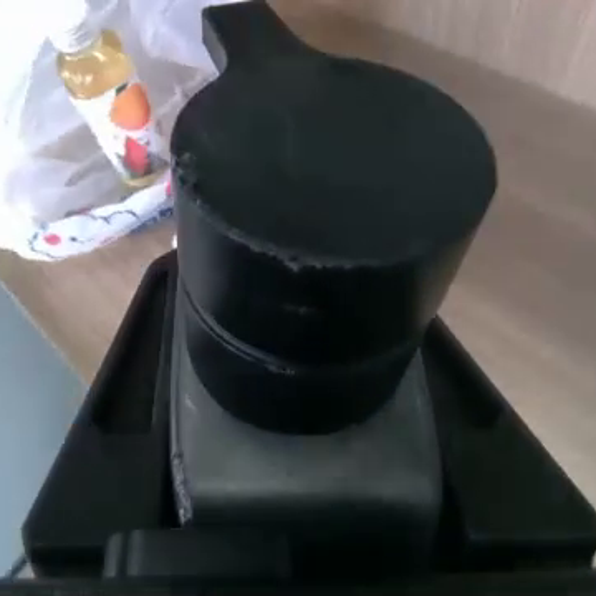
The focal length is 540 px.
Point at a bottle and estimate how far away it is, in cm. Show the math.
Location: (108, 91)
Edges: (74, 107), (134, 75)
Apparent size = √((134 - 74)² + (107 - 75)²) = 68 px
True size ≈ 5.8 cm
Distance = focal length · true size / apparent size = 540 · 5.8 / 68 = 46.1 cm
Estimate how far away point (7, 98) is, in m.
0.47
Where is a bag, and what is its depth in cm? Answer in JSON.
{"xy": [30, 192], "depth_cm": 56.0}
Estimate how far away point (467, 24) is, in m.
0.49
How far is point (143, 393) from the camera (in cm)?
8.8
